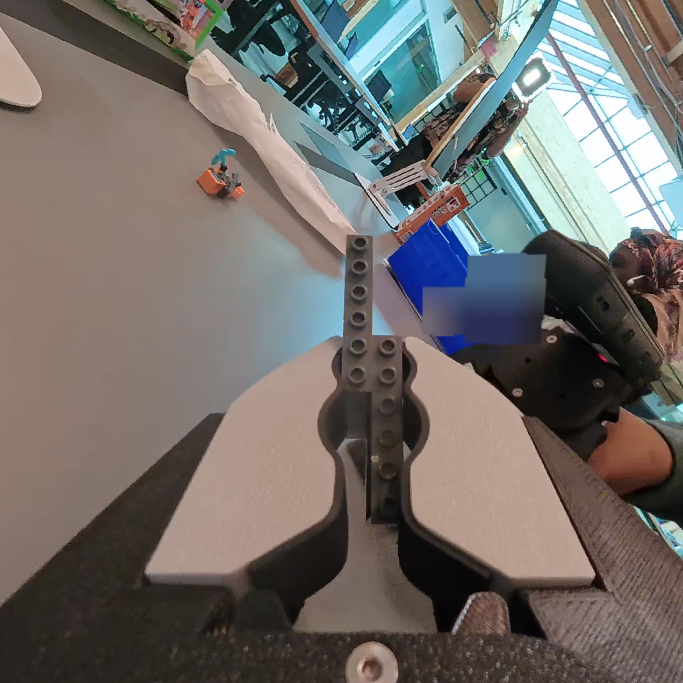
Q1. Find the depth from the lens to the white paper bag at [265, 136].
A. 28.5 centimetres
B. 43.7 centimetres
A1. B.

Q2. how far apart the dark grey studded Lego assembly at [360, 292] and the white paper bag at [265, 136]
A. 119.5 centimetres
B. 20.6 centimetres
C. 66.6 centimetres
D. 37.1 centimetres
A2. D.

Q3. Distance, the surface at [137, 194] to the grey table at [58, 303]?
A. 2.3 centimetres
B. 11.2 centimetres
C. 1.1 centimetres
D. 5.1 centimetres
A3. B.

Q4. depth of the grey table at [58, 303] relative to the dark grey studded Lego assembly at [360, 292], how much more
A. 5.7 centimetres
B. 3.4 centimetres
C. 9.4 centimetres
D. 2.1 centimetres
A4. A.

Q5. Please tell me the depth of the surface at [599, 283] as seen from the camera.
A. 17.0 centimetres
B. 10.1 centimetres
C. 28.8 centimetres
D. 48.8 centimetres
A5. A.

